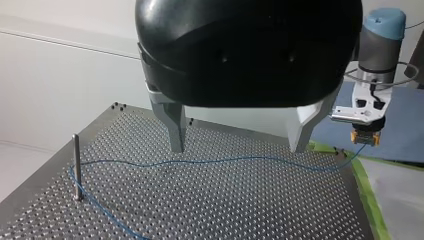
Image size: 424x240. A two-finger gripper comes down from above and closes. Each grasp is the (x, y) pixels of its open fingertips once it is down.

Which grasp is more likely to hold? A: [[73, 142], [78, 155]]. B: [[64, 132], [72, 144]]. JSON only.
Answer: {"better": "A", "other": "misses"}

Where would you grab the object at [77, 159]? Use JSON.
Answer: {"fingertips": [[62, 152], [89, 145]]}

